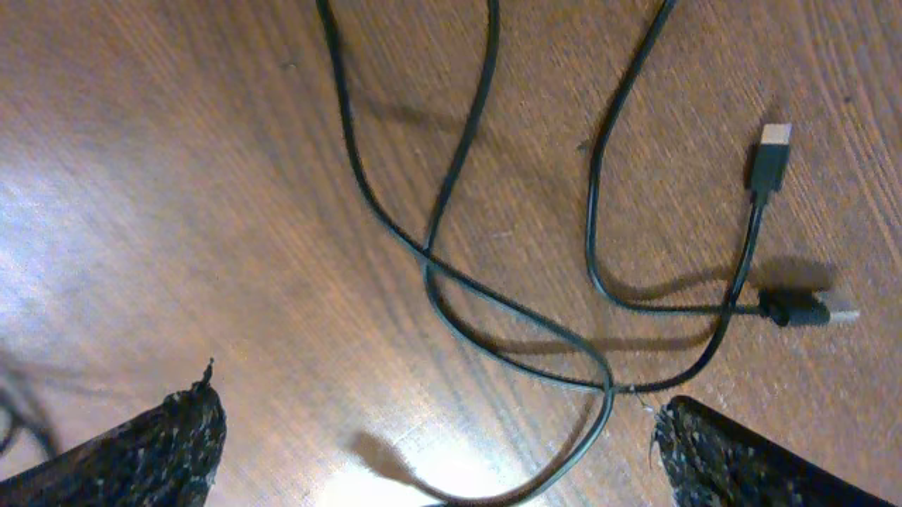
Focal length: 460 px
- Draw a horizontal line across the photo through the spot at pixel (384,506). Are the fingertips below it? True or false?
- false
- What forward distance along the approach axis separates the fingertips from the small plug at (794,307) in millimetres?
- approx. 71 millimetres
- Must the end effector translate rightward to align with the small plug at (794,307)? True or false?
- true
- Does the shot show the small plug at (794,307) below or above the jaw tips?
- above
